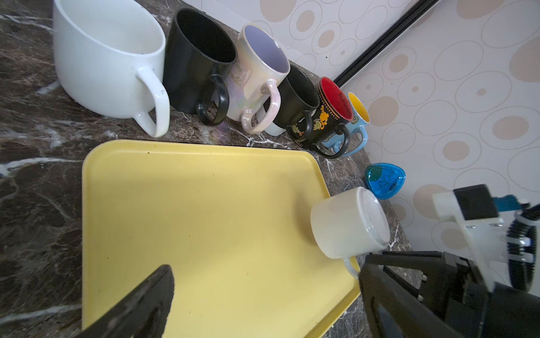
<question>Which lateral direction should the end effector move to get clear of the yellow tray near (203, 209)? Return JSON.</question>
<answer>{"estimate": "right"}</answer>
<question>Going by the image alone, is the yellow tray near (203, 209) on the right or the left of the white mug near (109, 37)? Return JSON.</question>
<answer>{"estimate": "right"}</answer>
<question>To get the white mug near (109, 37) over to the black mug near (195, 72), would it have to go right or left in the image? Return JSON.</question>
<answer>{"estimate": "right"}</answer>
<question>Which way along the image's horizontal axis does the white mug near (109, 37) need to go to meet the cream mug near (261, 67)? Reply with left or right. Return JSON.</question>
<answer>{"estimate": "right"}</answer>
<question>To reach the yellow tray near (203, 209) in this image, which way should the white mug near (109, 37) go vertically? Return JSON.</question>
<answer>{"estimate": "down"}</answer>
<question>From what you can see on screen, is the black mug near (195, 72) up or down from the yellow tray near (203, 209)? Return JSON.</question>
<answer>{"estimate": "up"}</answer>
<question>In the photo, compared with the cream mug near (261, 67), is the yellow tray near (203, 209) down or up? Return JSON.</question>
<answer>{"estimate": "down"}</answer>
